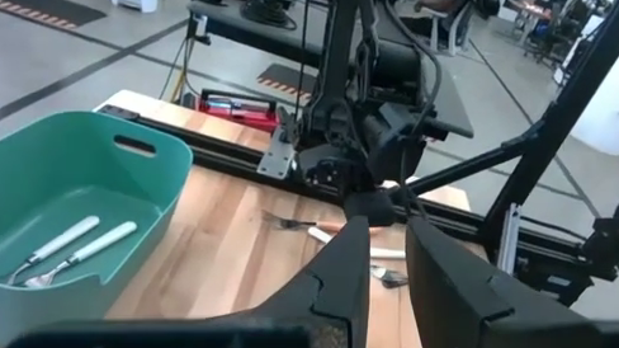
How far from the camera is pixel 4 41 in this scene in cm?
267.9

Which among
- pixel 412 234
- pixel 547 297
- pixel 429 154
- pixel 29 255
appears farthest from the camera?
pixel 429 154

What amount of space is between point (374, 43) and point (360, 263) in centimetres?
43.4

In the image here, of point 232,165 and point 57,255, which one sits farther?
point 232,165

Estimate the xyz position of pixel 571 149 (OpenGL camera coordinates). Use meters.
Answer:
(2.504, 0.234, -3.668)

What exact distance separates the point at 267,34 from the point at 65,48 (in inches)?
93.22

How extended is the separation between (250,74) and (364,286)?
10.434 feet

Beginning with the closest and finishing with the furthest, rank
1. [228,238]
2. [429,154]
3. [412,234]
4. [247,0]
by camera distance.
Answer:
[412,234] → [228,238] → [247,0] → [429,154]

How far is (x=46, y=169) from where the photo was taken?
54.8 cm

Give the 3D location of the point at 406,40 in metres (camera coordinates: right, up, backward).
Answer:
(0.121, 0.166, -0.496)

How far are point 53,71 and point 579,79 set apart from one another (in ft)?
9.089

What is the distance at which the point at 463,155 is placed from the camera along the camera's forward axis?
292.6 centimetres

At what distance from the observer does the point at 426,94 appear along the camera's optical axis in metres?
0.507

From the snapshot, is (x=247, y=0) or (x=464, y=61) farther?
(x=464, y=61)

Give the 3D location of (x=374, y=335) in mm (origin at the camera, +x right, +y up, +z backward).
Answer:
(86, -210, -531)

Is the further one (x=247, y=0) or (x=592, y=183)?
(x=592, y=183)

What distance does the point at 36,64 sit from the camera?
8.364ft

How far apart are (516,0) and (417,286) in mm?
5638

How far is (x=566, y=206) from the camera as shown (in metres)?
2.777

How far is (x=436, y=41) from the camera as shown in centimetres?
336.3

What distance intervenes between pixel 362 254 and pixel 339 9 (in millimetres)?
617

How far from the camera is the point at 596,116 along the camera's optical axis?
3.658 metres

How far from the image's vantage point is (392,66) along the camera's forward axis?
478 mm
